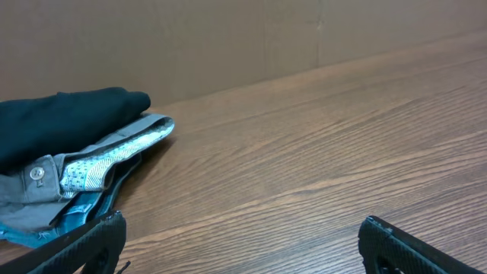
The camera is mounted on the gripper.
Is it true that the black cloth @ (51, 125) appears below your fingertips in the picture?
no
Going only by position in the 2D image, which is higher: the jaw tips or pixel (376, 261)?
the jaw tips
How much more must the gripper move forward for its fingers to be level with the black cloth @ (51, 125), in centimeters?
20.6 cm
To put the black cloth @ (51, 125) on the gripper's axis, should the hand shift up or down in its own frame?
down
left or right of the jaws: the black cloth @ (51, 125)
left
